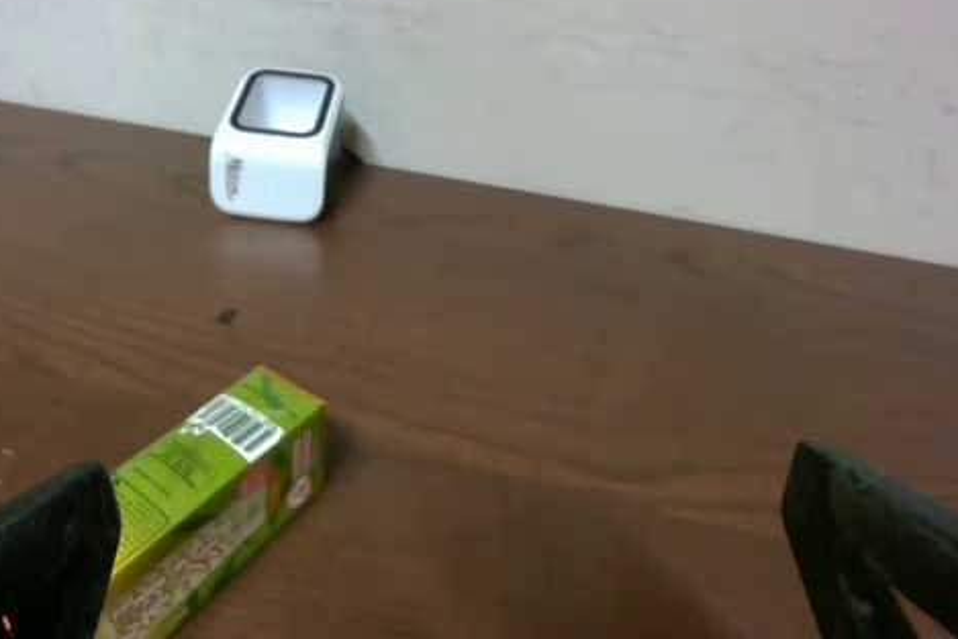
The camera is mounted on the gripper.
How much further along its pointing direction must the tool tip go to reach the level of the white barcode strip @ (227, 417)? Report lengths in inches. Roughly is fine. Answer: 5 in from the fingertips.
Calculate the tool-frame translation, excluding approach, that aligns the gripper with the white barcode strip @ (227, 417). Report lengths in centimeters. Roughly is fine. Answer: Go 8 cm left and 8 cm down.
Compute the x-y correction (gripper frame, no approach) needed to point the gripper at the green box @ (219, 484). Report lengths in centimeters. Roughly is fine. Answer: Go 7 cm left and 9 cm down.
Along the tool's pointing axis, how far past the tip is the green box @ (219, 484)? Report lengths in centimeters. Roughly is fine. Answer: 10 cm forward.
